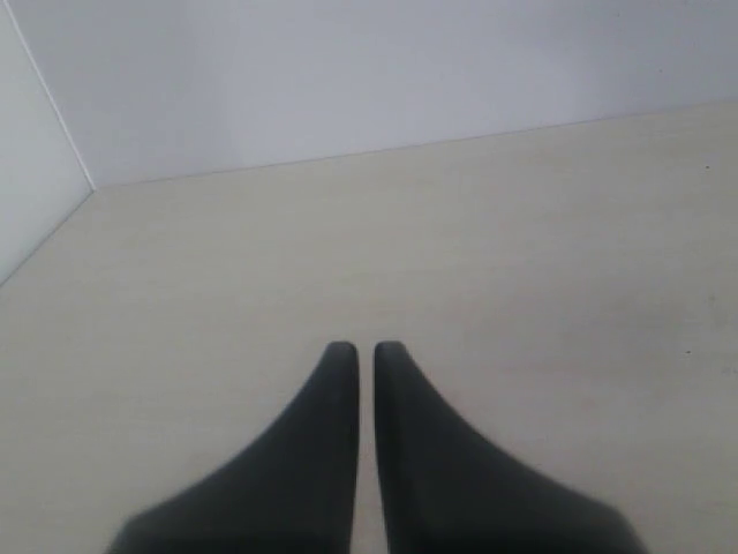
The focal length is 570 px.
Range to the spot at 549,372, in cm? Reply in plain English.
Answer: 34.1 centimeters or so.
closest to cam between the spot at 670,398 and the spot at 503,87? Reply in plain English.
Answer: That's the spot at 670,398.
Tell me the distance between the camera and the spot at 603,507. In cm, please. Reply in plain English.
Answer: Close to 26.8 centimeters.
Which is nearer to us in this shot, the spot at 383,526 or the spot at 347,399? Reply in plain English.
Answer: The spot at 347,399 is closer to the camera.
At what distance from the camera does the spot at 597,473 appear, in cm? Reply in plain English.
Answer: Close to 28.2 centimeters.
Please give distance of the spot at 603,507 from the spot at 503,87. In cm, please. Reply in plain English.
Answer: About 44.0 centimeters apart.
